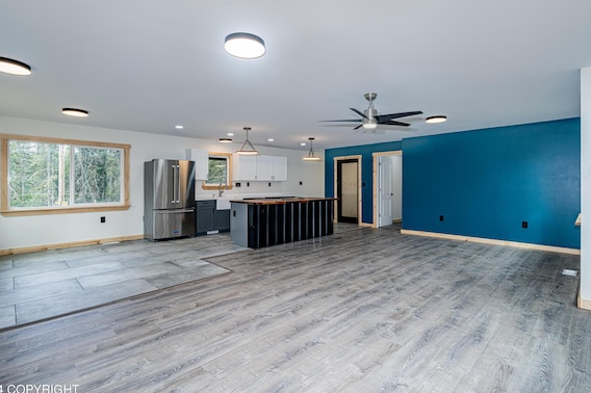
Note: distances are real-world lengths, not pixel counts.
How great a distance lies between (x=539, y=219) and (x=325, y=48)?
5719mm

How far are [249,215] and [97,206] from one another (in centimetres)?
333

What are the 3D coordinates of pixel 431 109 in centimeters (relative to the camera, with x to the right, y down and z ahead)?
(218, -140, 466)

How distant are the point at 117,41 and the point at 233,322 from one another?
8.72ft

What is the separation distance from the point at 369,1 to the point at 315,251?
4391 millimetres

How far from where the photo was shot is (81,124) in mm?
5970

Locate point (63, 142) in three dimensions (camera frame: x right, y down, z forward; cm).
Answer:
(-464, -108, 592)

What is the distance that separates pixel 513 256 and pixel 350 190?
5.02 meters

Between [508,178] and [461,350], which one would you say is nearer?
[461,350]

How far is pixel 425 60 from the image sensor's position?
2822 mm

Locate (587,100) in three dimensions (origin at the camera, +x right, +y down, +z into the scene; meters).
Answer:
(3.07, -1.01, 3.04)

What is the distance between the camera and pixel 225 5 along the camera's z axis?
1.92 metres

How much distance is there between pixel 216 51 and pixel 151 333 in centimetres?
255

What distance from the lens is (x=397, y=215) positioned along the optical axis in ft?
32.9

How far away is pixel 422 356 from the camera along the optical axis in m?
2.25

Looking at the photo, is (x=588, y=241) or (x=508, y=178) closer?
(x=588, y=241)

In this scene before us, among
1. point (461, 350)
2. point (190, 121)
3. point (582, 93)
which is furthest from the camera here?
point (190, 121)

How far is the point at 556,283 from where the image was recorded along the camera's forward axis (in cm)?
383

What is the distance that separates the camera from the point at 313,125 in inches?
232

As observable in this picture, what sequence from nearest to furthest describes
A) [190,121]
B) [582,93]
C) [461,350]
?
[461,350]
[582,93]
[190,121]

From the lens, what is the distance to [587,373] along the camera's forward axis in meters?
2.05

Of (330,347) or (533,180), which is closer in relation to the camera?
(330,347)

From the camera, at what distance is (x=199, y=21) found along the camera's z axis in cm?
212
